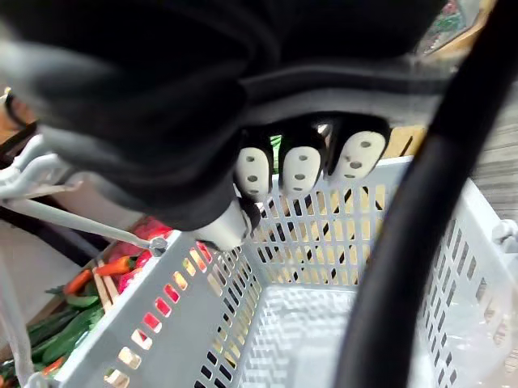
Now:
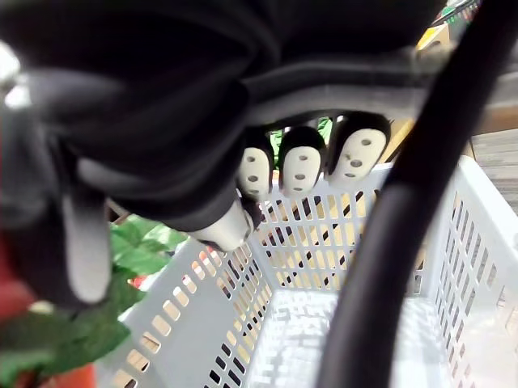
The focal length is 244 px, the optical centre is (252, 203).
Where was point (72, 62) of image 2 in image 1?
on the gripper
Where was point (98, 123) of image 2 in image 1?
on the gripper
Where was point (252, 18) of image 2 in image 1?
on the gripper
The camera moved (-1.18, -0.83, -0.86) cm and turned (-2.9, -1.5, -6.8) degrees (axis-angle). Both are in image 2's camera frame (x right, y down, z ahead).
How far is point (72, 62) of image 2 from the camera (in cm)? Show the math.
Match in image 1: it moves with the camera, so can't triangulate
Depth by eye ≈ 4.5 cm
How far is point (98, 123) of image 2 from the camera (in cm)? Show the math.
Match in image 1: it moves with the camera, so can't triangulate
Depth by eye ≈ 5.0 cm
